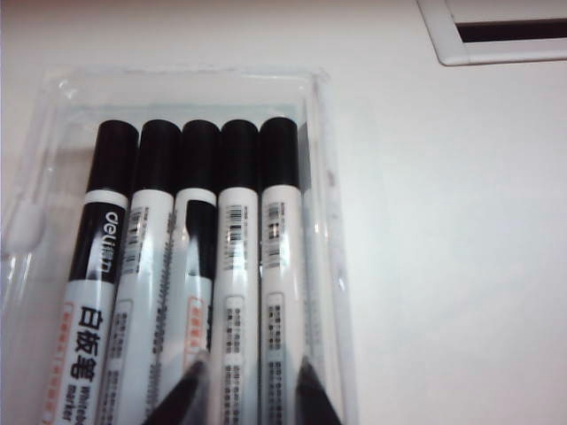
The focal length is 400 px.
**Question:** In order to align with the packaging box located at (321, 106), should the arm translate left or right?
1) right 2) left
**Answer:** 1)

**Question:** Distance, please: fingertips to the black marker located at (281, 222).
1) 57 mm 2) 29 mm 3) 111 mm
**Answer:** 1)

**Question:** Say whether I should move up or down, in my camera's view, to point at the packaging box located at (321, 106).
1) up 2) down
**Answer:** 1)

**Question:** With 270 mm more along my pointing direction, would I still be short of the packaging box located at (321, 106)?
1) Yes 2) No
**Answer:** 2)

